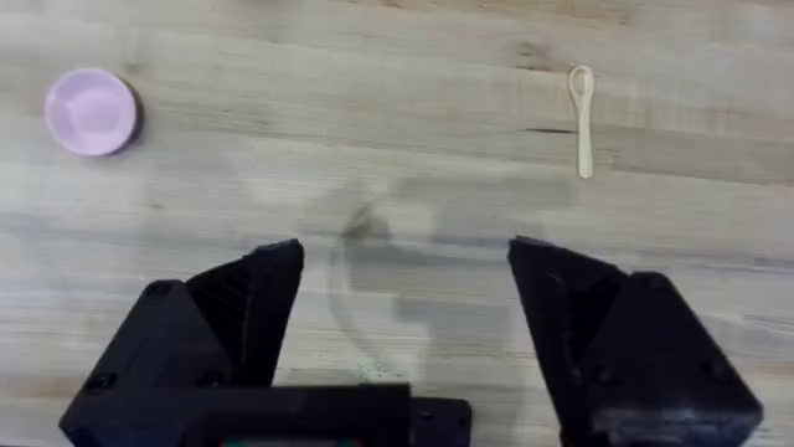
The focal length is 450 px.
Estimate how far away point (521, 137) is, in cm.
45.1
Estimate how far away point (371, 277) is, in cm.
44.6
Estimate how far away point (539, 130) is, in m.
0.45
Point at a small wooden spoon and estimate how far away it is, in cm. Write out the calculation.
Location: (581, 118)
Edge pixels: (581, 65), (581, 176)
Span in pixels = 176 − 65 = 111 px
Actual span ≈ 11.1 cm
Depth = focal length × actual span / span in pixels = 450 × 11.1 / 111 = 45.0 cm
